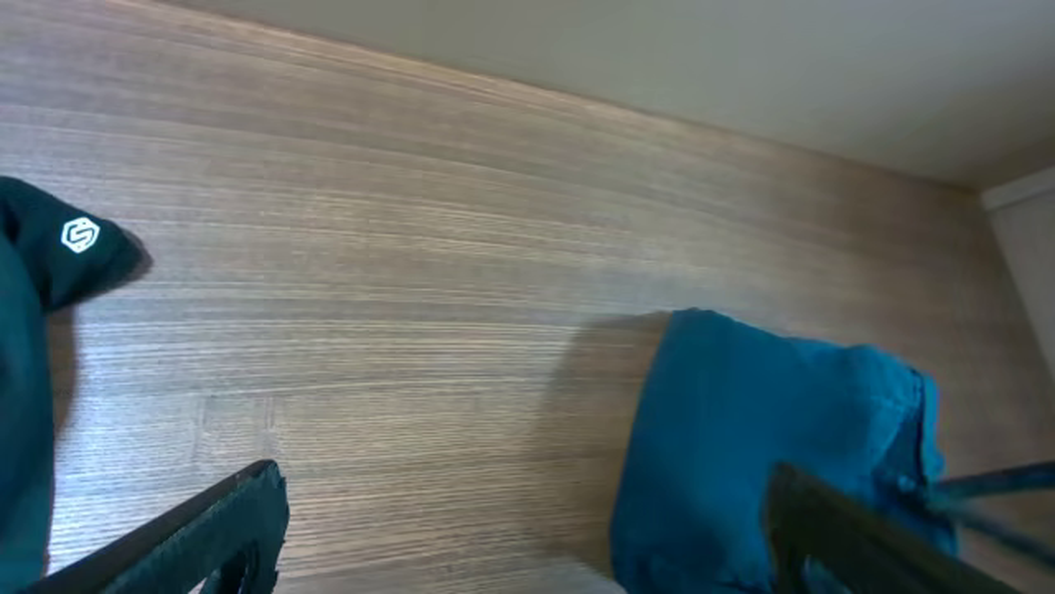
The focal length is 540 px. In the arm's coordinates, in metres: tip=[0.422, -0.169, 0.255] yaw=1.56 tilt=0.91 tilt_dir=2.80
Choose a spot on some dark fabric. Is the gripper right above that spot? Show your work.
Dark fabric: at (68, 253)
Spot straight below the gripper: (355, 505)
Gap right in the picture ≈ -0.171 m
Gap up in the picture ≈ 0.126 m
Picture right, in the arm's axes = (cos(yaw), sin(yaw)) = (cos(1.56), sin(1.56)) = (0.011, 1.000)
Picture up, in the arm's axes = (-sin(yaw), cos(yaw)) = (-1.000, 0.011)
Move = gap right * picture right + gap up * picture up = -0.171 * (0.011, 1.000) + 0.126 * (-1.000, 0.011) = (-0.128, -0.170) m
New position = tip + move = (0.422, -0.169) + (-0.128, -0.170) = (0.294, -0.339) m
Distance to move = sqrt((-0.128)^2 + (-0.170)^2) = 0.213 m
Lined up (within 0.02 m)? 0.213 >= 0.02, so no
